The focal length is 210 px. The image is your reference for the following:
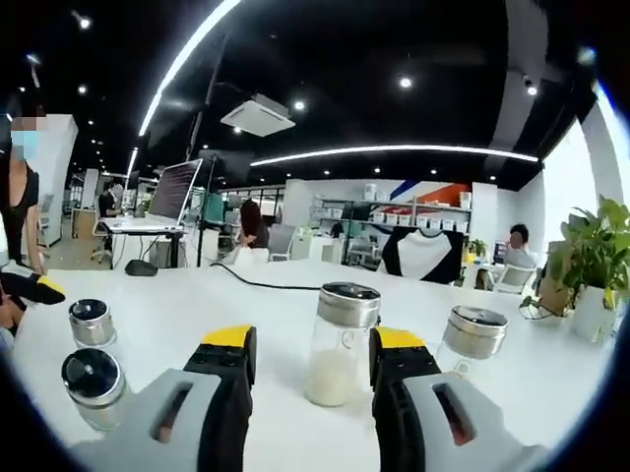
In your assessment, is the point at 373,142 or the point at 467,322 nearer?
the point at 467,322

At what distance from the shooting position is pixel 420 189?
4554 mm

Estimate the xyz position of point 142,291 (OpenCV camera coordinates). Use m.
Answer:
(-0.351, 0.116, 0.309)

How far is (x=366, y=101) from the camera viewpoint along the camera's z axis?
8.679 feet

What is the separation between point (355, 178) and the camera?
17.954 ft

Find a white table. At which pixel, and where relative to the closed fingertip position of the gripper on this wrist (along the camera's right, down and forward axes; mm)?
[197, 305], offset (-230, 77, 206)

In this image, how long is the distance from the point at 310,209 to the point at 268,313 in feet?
17.927

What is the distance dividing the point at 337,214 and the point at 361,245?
4.461 feet

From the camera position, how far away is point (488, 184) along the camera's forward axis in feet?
11.269

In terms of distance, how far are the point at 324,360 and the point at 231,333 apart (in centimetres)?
10.0

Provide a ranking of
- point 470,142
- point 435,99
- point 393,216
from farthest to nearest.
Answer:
point 393,216, point 470,142, point 435,99

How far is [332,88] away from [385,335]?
3.221 metres

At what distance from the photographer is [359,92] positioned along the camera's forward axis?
245.5 cm

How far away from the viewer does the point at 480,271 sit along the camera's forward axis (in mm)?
1885

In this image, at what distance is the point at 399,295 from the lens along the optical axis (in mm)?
588

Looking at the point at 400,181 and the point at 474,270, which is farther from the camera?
the point at 400,181

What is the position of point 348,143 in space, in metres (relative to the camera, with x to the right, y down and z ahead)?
(0.782, -2.014, 4.173)

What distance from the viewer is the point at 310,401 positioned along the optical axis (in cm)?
15.8
